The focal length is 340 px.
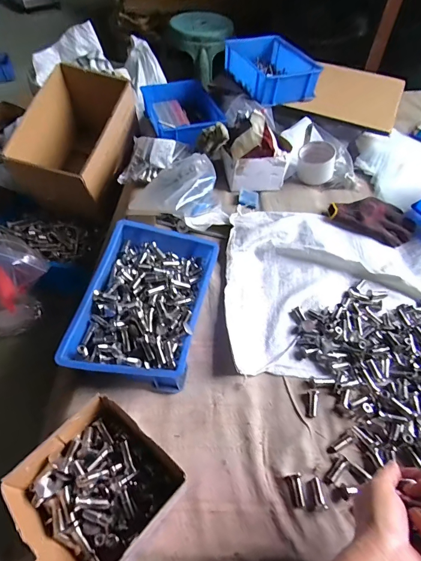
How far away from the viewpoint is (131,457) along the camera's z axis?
41.1 centimetres

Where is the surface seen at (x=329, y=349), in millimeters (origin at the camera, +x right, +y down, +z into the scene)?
(187, 108, 539)

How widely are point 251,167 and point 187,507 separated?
2.123ft

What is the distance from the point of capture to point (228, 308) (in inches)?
22.74

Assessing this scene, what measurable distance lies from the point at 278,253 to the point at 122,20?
2000mm

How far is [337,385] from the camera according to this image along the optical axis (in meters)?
0.505

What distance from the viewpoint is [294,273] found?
645mm

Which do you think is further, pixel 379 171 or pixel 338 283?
pixel 379 171

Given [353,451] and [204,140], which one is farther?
[204,140]

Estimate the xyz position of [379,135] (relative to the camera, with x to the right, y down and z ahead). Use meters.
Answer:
(0.417, -0.358, 0.846)

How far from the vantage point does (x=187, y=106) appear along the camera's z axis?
1009 millimetres

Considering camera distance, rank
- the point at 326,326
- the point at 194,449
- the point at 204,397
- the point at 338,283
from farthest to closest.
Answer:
the point at 338,283 > the point at 326,326 > the point at 204,397 > the point at 194,449

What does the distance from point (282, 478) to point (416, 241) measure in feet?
1.733

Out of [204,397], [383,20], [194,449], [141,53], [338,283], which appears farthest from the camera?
[141,53]

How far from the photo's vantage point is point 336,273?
648 millimetres

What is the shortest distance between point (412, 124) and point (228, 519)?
109.5 cm

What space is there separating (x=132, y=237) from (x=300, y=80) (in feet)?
2.069

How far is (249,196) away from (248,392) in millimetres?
443

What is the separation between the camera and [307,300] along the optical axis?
601 millimetres

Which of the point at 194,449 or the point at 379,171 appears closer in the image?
the point at 194,449

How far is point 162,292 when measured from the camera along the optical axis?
52.2 centimetres

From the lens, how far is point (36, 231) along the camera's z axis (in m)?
0.950

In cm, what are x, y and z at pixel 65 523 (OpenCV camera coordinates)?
(-15.6, 26.1, 36.8)
